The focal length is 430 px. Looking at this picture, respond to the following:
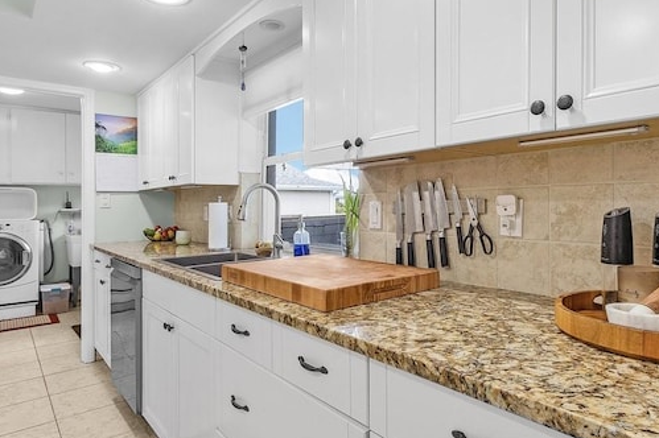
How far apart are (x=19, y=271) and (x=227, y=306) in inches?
175

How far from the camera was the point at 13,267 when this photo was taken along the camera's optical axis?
4.77 meters

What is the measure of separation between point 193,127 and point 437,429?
8.03ft

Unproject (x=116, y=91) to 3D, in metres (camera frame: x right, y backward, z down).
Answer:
(-1.77, -3.63, -1.07)

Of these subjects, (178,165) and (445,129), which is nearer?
(445,129)

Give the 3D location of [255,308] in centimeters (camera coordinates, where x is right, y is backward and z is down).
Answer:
(-22, -127, 26)

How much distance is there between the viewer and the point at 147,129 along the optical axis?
11.5ft

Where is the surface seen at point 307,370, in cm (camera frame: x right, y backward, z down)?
(-5, -107, 38)

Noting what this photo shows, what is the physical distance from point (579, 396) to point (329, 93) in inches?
48.9

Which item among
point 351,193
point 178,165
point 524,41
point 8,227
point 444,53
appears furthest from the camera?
point 8,227

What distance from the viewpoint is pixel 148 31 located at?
94.4 inches

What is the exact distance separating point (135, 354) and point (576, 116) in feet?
7.56

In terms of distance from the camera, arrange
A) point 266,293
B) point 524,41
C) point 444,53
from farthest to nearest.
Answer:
point 266,293
point 444,53
point 524,41

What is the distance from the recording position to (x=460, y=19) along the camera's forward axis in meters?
1.10

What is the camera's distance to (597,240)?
1.13m

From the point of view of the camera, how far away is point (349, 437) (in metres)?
0.95

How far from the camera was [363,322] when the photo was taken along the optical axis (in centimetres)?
104

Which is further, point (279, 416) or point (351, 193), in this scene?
point (351, 193)

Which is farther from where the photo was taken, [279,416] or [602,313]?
[279,416]

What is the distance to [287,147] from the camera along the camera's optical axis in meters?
2.71

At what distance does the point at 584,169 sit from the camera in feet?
3.81

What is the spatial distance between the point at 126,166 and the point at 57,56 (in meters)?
1.08

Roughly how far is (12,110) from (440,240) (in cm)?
513
